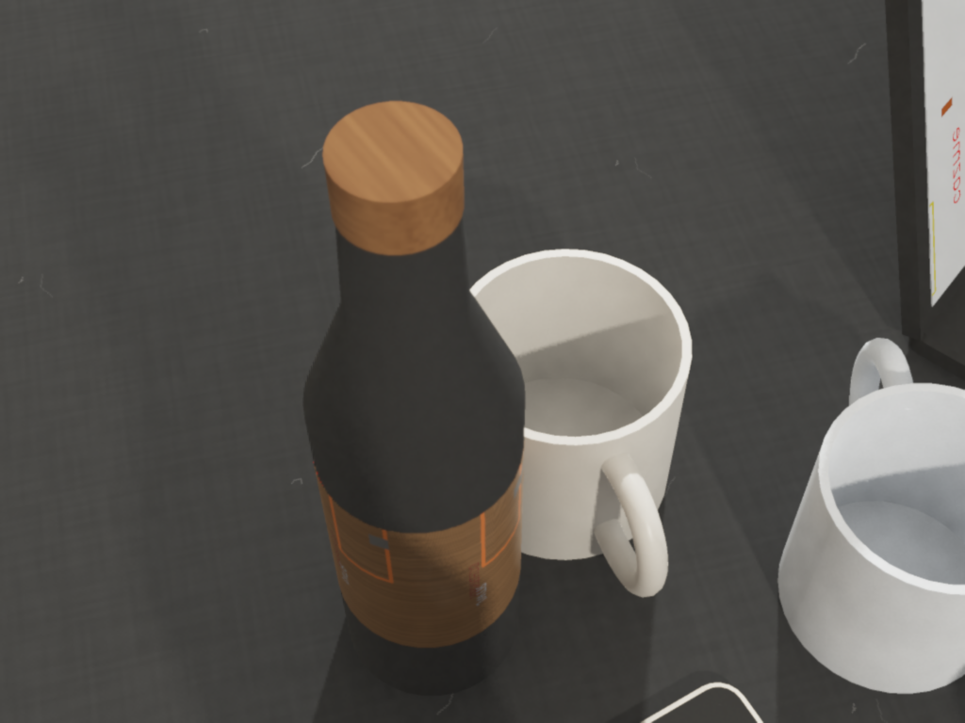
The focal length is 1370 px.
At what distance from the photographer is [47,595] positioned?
1.594 ft

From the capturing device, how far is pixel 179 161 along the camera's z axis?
0.61 meters

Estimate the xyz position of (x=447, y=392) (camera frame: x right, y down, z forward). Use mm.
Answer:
(-9, 8, 336)

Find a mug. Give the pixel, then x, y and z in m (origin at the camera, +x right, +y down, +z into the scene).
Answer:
(591, 383), at (0.042, 0.009, 0.532)

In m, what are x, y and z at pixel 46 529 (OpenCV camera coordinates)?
(-0.160, 0.062, 0.501)

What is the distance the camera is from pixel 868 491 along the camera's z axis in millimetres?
495

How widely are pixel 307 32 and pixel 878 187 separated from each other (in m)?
0.28

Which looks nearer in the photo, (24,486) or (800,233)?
(24,486)

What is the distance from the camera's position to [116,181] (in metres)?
0.60

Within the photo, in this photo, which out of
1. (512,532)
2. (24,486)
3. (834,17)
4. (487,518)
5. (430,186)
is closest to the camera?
(430,186)

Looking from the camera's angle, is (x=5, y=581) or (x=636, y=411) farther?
(x=636, y=411)

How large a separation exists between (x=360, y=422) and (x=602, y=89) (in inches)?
13.20

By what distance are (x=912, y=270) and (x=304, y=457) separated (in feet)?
0.79

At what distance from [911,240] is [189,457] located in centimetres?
28.2

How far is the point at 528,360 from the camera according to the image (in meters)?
0.52

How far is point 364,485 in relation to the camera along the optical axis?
0.35 meters

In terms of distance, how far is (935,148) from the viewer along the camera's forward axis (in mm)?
486

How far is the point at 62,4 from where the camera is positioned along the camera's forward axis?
2.204 feet
